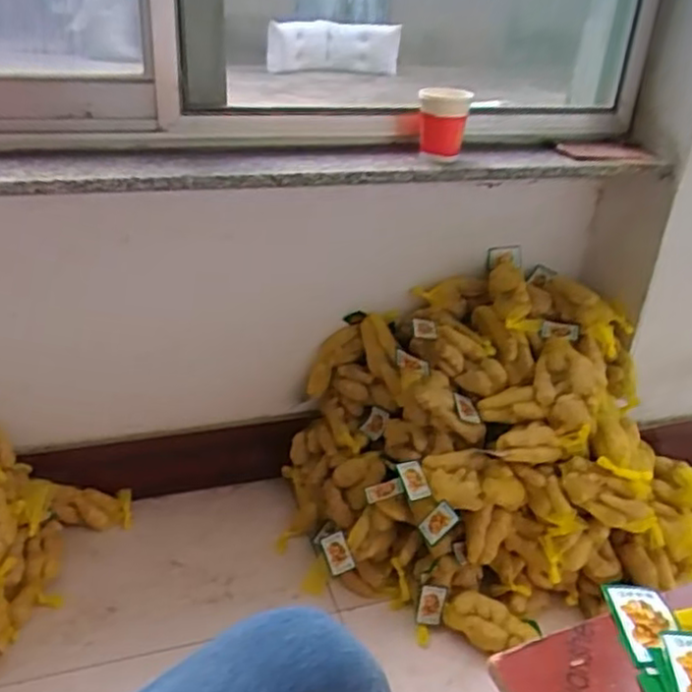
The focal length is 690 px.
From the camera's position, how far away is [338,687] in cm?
39.4

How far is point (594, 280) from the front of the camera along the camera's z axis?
4.209ft

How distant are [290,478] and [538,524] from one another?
0.445 m

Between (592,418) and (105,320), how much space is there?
76.3 cm

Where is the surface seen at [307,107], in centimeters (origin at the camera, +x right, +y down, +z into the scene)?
(-6.1, -37.6, 109.6)

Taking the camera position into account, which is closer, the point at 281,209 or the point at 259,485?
the point at 281,209

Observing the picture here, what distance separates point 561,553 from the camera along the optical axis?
1.033 m

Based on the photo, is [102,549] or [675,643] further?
[102,549]

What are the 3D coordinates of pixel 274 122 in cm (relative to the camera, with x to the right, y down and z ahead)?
(-10.8, -33.8, 105.0)

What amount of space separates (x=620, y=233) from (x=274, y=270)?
0.631 meters

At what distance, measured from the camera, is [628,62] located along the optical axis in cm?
113.1

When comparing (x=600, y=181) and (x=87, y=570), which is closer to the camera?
(x=87, y=570)

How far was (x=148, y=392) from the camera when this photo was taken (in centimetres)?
120.9

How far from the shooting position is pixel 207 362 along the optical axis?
121.1cm

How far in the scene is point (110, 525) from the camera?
3.770 ft

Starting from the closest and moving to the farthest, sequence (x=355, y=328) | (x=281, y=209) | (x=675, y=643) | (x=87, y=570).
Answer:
(x=675, y=643) < (x=281, y=209) < (x=87, y=570) < (x=355, y=328)

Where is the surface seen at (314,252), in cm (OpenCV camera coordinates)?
(-5.0, -14.5, 107.5)

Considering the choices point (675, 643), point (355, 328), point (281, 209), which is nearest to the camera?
point (675, 643)

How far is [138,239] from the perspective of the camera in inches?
37.33

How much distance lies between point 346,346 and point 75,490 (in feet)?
1.678

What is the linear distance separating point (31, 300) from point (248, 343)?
36.2cm

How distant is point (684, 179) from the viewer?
3.705ft

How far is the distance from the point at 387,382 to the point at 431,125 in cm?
42.5
